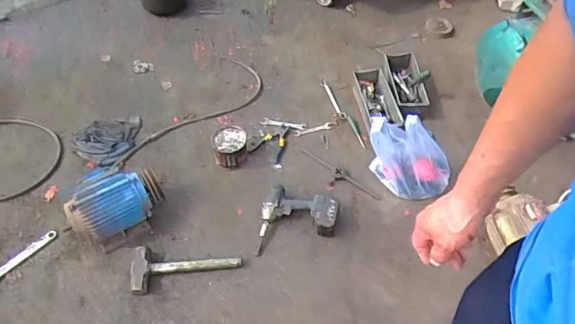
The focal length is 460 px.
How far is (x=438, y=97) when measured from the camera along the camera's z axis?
2006 mm

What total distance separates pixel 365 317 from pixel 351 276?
12.9 centimetres

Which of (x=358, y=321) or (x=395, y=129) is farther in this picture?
(x=395, y=129)

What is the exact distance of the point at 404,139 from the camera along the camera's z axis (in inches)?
60.64

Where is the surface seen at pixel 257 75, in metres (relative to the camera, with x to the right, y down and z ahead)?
(-0.145, -0.426, 2.240)

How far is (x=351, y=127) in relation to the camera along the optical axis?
1875 mm

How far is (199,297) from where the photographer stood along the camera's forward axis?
1408 mm

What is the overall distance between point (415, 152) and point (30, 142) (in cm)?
154.5

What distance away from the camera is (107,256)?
1.502 m

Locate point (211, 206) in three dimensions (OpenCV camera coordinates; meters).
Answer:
(-0.273, 0.159, 1.629)

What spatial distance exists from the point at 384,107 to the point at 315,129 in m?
0.300

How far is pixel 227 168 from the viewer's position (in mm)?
1767

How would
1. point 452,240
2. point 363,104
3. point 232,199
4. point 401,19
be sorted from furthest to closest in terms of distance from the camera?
point 401,19, point 363,104, point 232,199, point 452,240

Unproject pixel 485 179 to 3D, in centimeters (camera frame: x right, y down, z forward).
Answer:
(22.4, 2.0, 51.7)

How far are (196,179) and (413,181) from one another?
2.723 ft

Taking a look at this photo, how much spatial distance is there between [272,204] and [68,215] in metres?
0.657

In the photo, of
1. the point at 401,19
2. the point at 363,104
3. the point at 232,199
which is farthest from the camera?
the point at 401,19

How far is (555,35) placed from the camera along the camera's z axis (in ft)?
1.350

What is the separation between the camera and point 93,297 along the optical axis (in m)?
1.410

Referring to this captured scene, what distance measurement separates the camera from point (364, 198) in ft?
5.290

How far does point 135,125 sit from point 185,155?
30.8 centimetres

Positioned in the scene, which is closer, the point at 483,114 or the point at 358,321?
the point at 358,321

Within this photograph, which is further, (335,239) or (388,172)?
(388,172)
